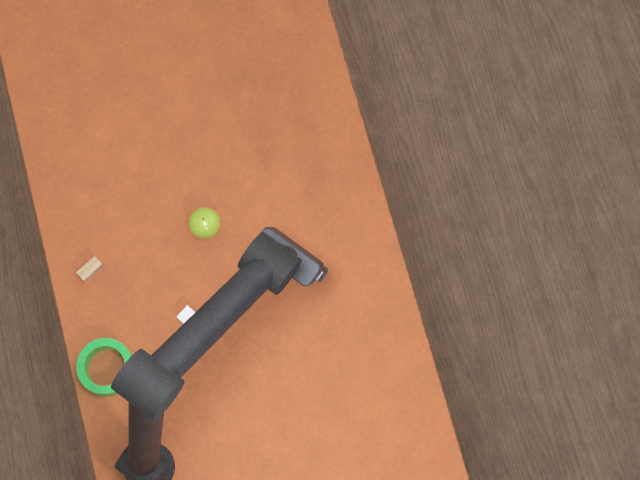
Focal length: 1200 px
Query: I want to know how far pixel 529,122 is from the block @ 90,269. Use meters.
Result: 1.40 meters.
Query: In terms of depth, which comes first from the camera: pixel 102,210 or pixel 43,302?
Result: Pixel 102,210.
Query: depth check: pixel 213,228 vs pixel 584,133, which is farther
Result: Pixel 584,133.
Query: Need to know the nearer one: pixel 529,122 or pixel 283,294.
Result: Pixel 283,294.
Query: what depth is the block @ 90,269 at
Use meters.
Result: 2.34 meters.
Query: Depth of pixel 331,89 from the viewer in meters?
Result: 2.46 meters.
